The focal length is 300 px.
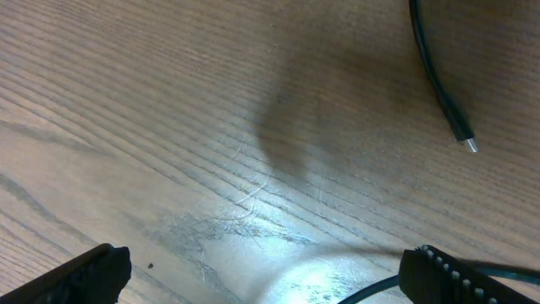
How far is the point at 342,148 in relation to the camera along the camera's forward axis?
0.167 metres

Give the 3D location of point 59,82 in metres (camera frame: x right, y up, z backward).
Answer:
(-0.143, 0.047, -0.201)

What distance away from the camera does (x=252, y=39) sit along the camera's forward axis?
170mm

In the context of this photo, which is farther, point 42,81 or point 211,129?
point 42,81

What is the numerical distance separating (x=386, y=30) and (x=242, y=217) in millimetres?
131

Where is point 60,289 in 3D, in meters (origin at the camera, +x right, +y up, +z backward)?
(-0.049, -0.032, -0.070)

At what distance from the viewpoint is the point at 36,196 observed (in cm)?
21.8

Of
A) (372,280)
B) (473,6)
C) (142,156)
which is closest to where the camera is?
(473,6)

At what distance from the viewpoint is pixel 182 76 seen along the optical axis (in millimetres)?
182

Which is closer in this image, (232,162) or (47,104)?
(232,162)

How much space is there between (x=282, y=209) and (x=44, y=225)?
181 millimetres

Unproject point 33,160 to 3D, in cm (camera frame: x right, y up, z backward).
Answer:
(-17.1, -0.6, -21.4)

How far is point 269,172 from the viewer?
17.8cm

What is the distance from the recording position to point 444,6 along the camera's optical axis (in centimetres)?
14.8

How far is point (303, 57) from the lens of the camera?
16.5cm

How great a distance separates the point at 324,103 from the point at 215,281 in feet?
0.430

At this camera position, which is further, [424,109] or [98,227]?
[98,227]

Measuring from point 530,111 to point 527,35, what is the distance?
35 mm

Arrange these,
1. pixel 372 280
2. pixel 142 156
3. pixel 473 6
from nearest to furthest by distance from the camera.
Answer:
pixel 473 6 < pixel 372 280 < pixel 142 156

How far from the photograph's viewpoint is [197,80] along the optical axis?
0.180 meters

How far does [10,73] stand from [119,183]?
11.2 centimetres

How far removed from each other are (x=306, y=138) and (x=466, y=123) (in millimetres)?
81

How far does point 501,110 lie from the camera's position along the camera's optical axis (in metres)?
0.148
